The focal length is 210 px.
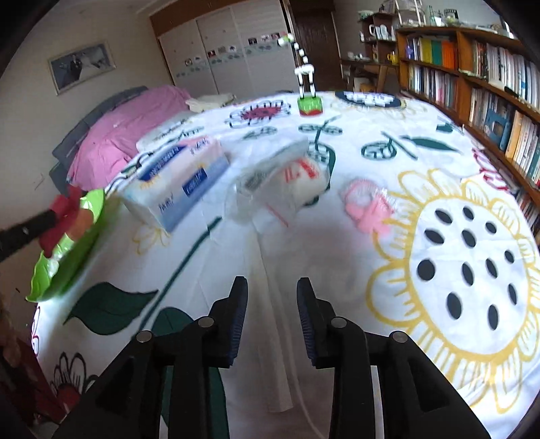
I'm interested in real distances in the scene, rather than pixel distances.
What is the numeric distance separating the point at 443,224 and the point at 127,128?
6.063 feet

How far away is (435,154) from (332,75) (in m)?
4.91

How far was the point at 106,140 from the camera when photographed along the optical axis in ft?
3.51

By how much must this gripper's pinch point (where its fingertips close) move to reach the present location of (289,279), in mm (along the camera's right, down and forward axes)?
(13, 0, 19)

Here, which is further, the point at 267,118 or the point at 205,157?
the point at 267,118

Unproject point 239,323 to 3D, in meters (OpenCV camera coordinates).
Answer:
(-0.014, 0.042, 0.085)

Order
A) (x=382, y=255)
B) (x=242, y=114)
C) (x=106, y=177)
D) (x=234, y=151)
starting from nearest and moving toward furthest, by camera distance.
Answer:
1. (x=382, y=255)
2. (x=234, y=151)
3. (x=242, y=114)
4. (x=106, y=177)

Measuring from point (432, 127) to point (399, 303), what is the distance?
0.34 meters

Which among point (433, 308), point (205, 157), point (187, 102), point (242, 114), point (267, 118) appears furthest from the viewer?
point (187, 102)

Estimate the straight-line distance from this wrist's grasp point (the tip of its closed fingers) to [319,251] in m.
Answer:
0.05

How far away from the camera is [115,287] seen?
0.18m

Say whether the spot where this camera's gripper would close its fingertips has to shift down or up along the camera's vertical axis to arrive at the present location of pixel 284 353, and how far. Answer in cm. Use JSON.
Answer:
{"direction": "down", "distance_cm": 4.2}

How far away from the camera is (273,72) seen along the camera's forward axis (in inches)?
108.24

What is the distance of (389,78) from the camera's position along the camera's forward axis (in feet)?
3.84

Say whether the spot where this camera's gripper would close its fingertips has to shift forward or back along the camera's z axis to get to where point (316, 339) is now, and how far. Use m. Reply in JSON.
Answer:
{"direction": "back", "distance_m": 0.058}

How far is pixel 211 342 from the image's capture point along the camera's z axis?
0.227ft

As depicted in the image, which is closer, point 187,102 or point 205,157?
point 205,157

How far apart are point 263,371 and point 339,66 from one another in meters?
5.27

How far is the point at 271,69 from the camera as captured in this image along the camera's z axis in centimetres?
270.5

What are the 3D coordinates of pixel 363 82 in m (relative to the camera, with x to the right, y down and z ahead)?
(1.203, -1.897, 2.005)

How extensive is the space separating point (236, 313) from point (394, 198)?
17.4cm

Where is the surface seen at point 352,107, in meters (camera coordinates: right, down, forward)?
(0.162, -0.242, 0.339)

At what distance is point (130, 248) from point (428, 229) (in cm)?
31.6

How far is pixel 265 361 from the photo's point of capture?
11.3cm

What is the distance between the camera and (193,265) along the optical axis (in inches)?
6.89

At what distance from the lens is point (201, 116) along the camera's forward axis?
51.1cm
